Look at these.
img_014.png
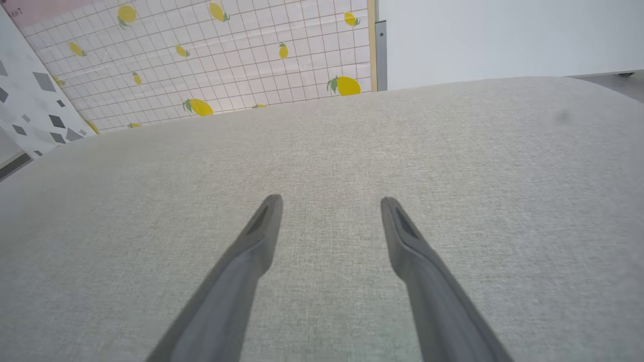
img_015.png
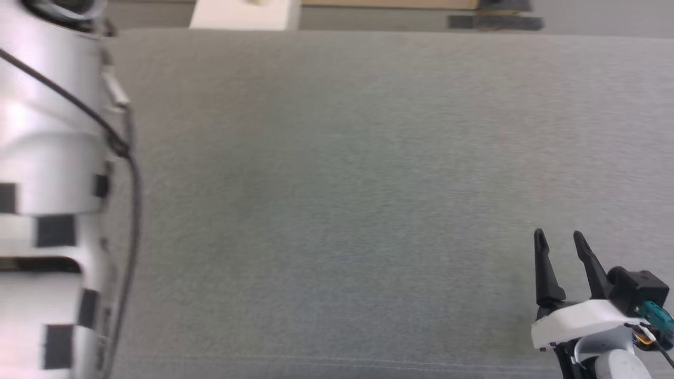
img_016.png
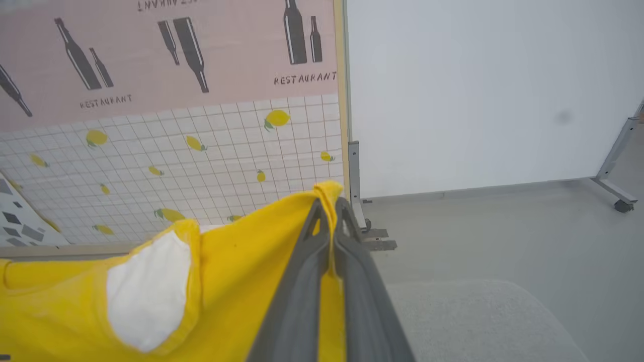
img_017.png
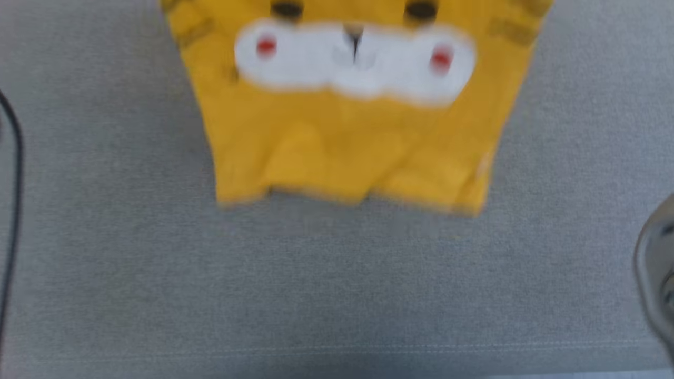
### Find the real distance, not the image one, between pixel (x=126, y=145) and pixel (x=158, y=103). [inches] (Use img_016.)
About 8 inches.

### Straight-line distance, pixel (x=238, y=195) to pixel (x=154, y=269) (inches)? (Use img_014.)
About 3 inches.

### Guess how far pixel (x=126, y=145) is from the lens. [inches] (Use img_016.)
About 30 inches.

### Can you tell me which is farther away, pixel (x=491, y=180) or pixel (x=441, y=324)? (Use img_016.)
Pixel (x=491, y=180).

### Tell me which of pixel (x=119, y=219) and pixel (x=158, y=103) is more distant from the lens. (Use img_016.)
Pixel (x=119, y=219).

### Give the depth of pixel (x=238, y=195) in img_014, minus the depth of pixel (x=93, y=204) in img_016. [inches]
-26 inches.

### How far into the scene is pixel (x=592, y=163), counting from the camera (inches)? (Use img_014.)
About 8 inches.

